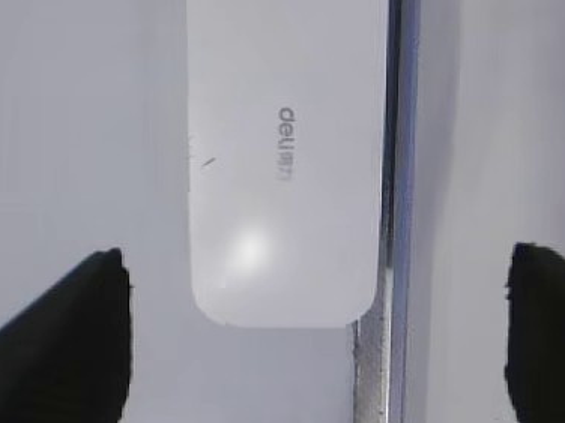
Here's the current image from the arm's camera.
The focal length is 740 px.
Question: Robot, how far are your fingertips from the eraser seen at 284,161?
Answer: roughly 12.3 centimetres

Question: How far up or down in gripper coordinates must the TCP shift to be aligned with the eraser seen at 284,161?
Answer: 3.3 centimetres down

